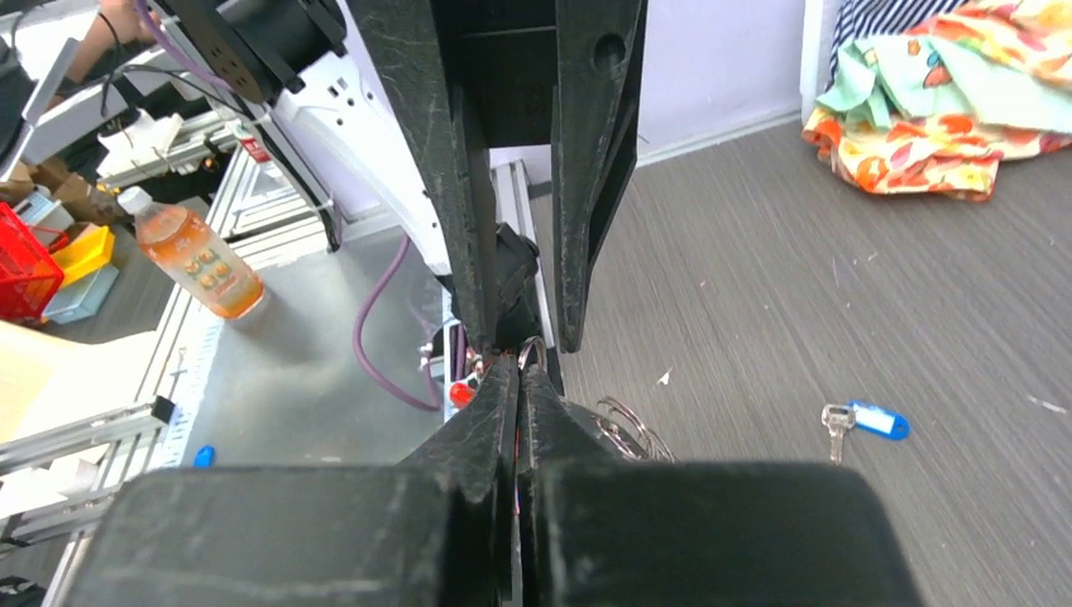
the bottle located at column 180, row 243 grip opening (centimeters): 7
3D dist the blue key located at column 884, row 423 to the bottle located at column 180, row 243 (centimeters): 77
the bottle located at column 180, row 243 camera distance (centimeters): 67
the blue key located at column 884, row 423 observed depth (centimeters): 44
